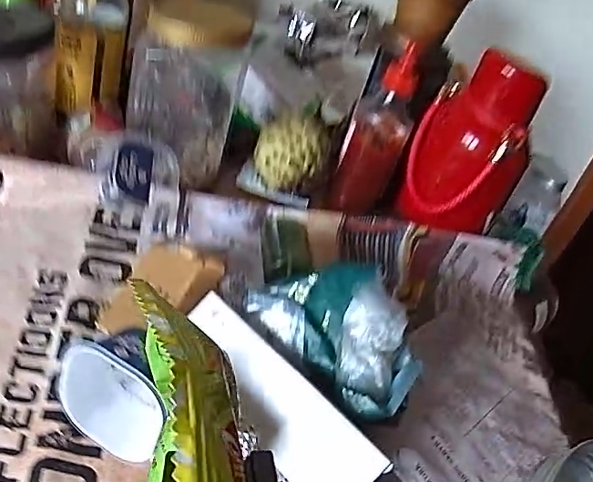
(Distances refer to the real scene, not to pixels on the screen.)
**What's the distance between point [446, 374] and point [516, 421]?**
Point [446, 374] and point [516, 421] are 7.1 centimeters apart.

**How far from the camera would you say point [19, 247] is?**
Along the camera's viewing axis, point [19, 247] is 39.2 centimeters out.

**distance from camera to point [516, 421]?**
The distance from the camera to point [516, 421] is 40.5 centimeters.

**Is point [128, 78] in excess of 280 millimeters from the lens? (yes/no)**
Yes

